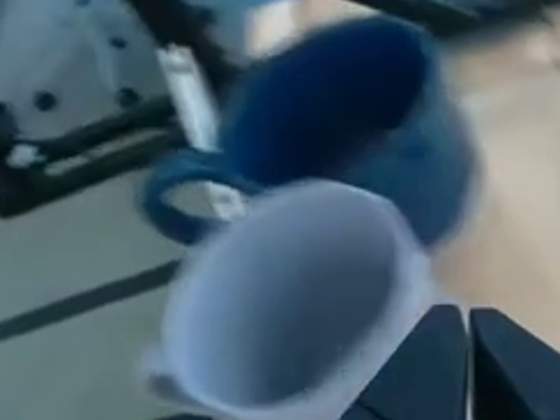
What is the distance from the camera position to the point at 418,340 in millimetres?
90

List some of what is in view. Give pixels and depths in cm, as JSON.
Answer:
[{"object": "dark blue mug", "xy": [346, 121], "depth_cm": 36.3}]

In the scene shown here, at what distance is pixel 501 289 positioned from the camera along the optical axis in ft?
1.643

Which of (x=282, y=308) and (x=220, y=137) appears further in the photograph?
(x=220, y=137)

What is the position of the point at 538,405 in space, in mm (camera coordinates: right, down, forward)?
(26, 20, 73)

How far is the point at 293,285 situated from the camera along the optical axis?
0.273 metres

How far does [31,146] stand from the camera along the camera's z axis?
786 millimetres

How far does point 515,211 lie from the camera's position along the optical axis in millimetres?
535

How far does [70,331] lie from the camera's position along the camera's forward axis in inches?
74.70

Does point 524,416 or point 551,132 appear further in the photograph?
point 551,132

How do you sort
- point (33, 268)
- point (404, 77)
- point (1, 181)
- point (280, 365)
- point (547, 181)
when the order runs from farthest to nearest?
point (33, 268)
point (1, 181)
point (547, 181)
point (404, 77)
point (280, 365)

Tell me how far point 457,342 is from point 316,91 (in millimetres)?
277

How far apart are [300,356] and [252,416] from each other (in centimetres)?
5.5

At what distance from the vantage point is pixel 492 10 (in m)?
0.662

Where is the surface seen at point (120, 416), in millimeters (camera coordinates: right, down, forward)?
(-326, 436, 1662)

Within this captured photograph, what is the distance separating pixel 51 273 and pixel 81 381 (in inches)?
15.59

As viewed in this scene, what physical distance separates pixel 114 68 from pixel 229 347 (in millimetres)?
2247

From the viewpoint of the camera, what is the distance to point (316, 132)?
364mm
